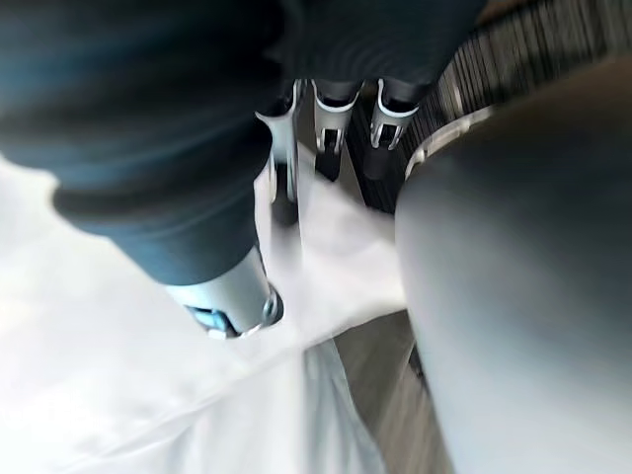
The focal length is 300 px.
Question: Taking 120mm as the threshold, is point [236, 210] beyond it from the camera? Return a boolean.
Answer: False

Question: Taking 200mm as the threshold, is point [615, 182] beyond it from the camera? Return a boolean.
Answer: False

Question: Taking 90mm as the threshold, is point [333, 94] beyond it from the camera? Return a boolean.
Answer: True

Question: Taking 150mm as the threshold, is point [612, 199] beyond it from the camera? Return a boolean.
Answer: False

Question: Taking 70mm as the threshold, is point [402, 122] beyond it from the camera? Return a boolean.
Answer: True

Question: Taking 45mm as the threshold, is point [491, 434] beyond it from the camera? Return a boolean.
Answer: True

